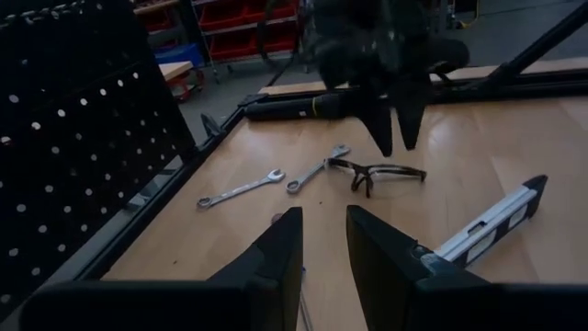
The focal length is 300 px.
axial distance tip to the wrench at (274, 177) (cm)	33.9
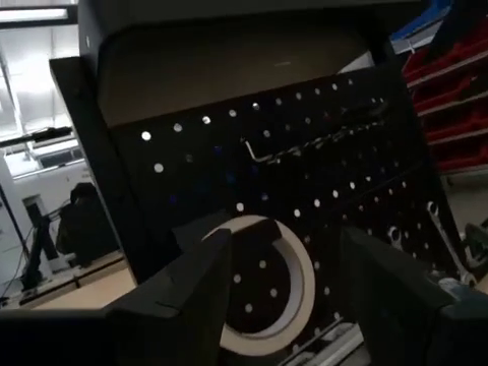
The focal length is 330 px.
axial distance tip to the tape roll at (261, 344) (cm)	8.7
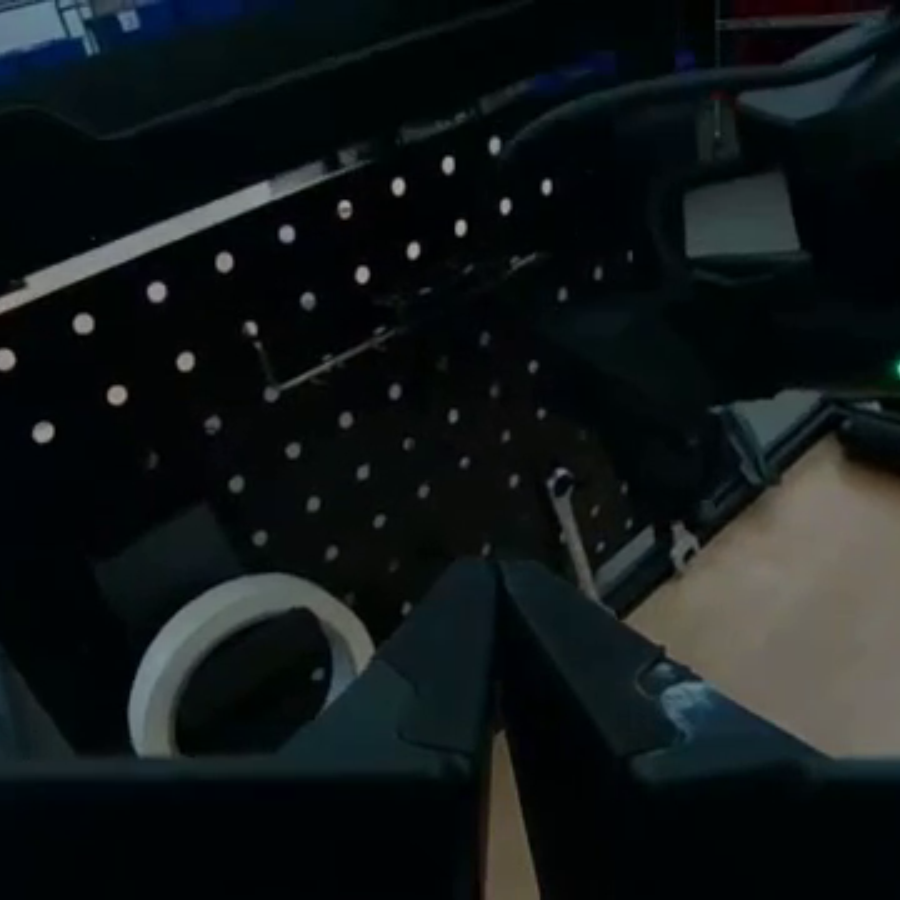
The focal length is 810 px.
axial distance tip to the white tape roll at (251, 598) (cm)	17.3
